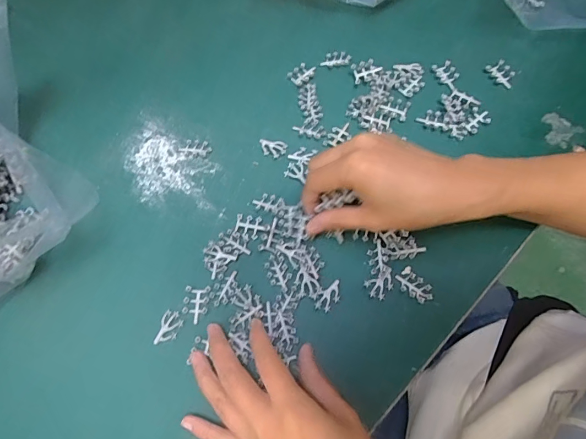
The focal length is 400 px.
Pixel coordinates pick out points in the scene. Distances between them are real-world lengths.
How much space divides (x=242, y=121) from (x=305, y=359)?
8.45 inches

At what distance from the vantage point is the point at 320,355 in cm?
29.5

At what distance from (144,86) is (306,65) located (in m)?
0.157

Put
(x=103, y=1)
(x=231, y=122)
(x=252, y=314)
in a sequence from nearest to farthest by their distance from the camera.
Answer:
(x=252, y=314)
(x=231, y=122)
(x=103, y=1)

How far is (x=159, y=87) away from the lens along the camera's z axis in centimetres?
38.5

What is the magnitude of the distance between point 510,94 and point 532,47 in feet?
0.186

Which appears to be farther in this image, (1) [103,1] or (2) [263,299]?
(1) [103,1]

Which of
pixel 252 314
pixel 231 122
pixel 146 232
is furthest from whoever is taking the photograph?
pixel 231 122

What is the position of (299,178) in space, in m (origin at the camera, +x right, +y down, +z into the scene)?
(0.005, -0.035, 0.342)

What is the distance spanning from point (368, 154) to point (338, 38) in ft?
0.605

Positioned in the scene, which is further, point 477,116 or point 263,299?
point 477,116

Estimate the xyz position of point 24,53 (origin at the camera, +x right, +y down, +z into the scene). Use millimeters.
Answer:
(-261, -162, 390)

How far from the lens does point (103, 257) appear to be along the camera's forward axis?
1.071 ft

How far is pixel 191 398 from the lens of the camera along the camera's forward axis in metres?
0.287

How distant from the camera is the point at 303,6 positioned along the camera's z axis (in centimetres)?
41.6

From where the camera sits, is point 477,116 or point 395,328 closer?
point 395,328

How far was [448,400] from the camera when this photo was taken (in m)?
0.339

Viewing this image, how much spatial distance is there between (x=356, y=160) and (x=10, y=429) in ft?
1.006

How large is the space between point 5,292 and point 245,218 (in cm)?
19.0

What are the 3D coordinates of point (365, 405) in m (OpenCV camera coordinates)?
(0.051, 0.131, 0.282)

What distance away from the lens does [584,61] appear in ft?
1.247

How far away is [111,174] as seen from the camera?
35.2 cm

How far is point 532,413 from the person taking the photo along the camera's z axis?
0.252 meters
